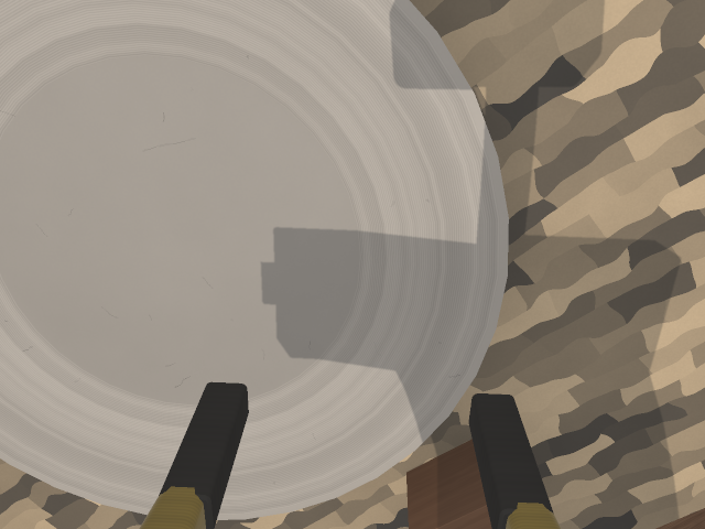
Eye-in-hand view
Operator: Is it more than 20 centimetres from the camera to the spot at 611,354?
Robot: yes
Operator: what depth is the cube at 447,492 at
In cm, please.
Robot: about 25.6 centimetres
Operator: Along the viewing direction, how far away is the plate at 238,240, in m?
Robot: about 0.234 metres
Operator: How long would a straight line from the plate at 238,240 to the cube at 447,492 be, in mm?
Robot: about 140 millimetres
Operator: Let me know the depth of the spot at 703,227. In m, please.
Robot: about 0.226 metres
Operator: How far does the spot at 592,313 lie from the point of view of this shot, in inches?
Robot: about 9.6 inches
